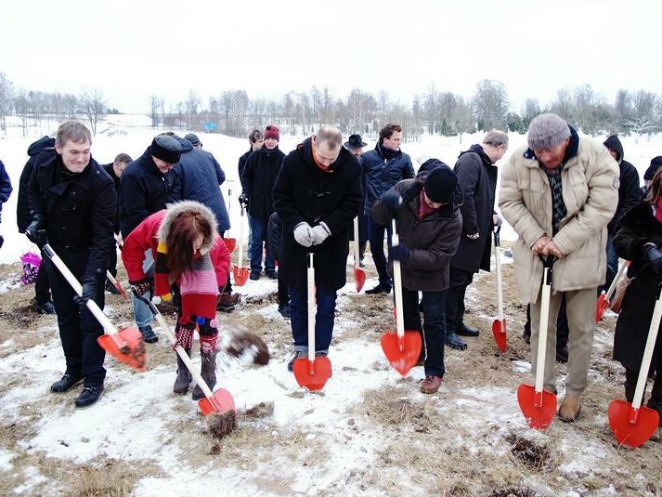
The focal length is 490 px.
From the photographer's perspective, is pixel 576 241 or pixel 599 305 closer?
pixel 576 241

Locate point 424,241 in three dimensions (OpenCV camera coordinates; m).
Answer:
(0.71, -0.05, 3.71)

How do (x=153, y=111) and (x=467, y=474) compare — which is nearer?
(x=467, y=474)

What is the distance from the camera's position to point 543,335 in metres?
3.32

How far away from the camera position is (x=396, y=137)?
5711 mm

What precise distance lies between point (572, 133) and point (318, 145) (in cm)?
171

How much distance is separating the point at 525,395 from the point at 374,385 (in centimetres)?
116

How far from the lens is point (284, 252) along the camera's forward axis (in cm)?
398

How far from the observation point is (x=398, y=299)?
384 centimetres

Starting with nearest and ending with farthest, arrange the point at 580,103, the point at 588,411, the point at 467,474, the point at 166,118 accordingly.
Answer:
the point at 467,474, the point at 588,411, the point at 580,103, the point at 166,118

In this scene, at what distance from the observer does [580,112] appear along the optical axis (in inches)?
2102

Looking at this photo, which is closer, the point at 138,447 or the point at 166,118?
the point at 138,447

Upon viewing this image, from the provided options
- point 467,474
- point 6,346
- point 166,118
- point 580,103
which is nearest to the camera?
point 467,474

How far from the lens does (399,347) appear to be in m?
3.99

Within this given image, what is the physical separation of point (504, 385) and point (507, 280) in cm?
354

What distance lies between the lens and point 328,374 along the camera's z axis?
3.86 metres

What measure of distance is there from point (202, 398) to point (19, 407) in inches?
57.0

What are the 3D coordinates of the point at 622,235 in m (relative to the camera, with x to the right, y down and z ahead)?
(1.95, -0.09, 3.22)

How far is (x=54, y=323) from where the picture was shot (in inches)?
215

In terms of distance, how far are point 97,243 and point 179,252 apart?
769 mm

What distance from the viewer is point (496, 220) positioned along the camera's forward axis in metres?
4.88

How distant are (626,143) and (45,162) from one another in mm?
41556

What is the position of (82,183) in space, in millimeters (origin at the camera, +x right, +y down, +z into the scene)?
(-1788, -468, 3578)
